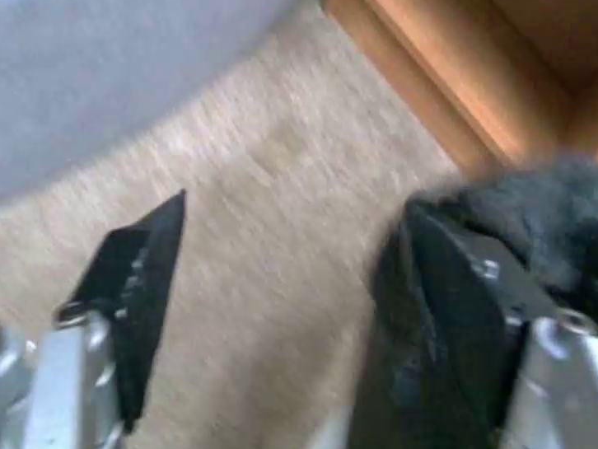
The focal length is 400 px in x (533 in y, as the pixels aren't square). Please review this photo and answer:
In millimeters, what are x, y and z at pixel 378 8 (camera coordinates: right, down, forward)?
(119, -245, 620)

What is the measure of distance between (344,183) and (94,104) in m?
0.313

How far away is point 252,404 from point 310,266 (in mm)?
139

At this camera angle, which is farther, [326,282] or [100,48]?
[326,282]

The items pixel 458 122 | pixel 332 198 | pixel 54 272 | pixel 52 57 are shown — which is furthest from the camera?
pixel 458 122

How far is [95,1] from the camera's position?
26.5cm

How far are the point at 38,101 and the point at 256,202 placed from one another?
23.4 cm

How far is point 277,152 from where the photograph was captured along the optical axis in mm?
501

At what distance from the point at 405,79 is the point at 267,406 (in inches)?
17.68

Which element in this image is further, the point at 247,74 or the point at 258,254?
the point at 247,74

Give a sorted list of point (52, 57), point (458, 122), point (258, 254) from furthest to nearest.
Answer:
1. point (458, 122)
2. point (258, 254)
3. point (52, 57)

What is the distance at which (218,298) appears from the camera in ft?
1.289

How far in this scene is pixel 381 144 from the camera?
599 mm

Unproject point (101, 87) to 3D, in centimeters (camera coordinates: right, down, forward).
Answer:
(-16.8, -8.7, 32.6)

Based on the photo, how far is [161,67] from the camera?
0.375 m

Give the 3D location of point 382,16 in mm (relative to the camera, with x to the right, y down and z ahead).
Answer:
(125, -236, 621)

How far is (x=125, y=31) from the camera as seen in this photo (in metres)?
0.305

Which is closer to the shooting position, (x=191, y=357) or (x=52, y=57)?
(x=52, y=57)

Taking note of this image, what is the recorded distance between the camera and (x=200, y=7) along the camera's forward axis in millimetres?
364

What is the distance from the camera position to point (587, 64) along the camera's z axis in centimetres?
75.3

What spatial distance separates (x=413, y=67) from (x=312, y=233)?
0.293 m

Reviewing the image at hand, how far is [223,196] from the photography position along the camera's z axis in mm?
441

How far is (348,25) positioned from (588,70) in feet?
1.457
